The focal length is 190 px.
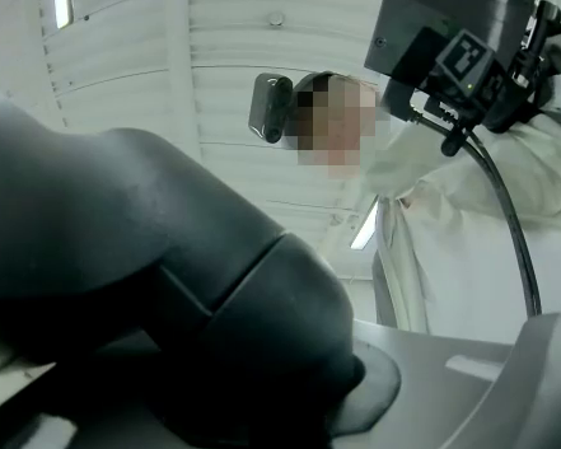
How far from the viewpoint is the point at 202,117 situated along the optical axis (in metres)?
1.517

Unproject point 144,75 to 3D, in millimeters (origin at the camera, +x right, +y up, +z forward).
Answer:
(-1180, 1314, 1171)

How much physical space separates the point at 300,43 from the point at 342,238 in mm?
2297

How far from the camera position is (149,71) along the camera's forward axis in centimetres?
115.5

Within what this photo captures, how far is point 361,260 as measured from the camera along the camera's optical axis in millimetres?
3026

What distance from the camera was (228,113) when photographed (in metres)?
1.504

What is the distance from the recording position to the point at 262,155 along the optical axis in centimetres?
180.5

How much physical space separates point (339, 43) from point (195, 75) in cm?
117.1

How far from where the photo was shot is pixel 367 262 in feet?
10.102

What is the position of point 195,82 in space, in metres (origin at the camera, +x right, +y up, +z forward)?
(-0.700, 1.201, 1.280)

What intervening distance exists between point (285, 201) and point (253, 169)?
1.773ft

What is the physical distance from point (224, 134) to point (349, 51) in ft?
4.182

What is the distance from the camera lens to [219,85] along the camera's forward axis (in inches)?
51.94

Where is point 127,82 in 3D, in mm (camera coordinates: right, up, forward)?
(-1385, 1312, 1181)

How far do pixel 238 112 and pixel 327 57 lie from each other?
85.9cm

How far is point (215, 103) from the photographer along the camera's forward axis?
143.2 centimetres

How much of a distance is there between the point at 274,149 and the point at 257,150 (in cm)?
16.2

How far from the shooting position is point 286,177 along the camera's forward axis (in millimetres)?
1984
